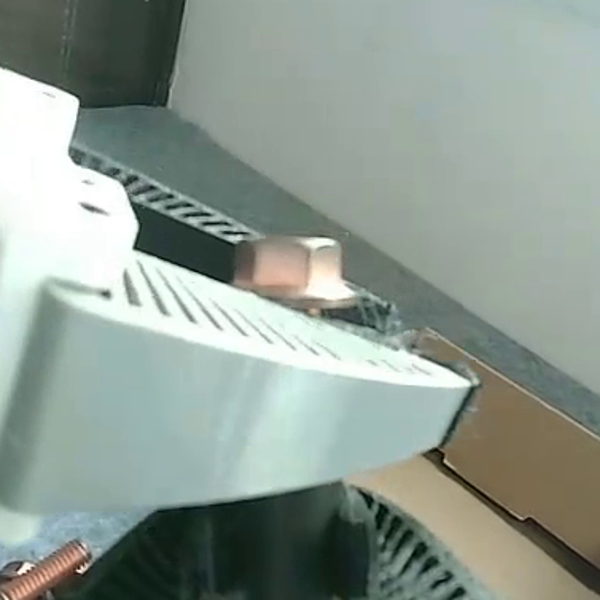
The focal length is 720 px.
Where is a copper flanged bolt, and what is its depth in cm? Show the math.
Location: (295, 271)
Edges: (236, 269), (341, 274)
Size in pixels = √((341 − 236)² + (274 − 269)²) = 105 px
True size ≈ 1.6 cm
Distance from the camera = focal length × true size ÷ size in pixels = 720 × 1.6 ÷ 105 = 11.0 cm
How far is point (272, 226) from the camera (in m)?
0.582
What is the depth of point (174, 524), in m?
0.108
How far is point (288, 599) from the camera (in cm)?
11.3
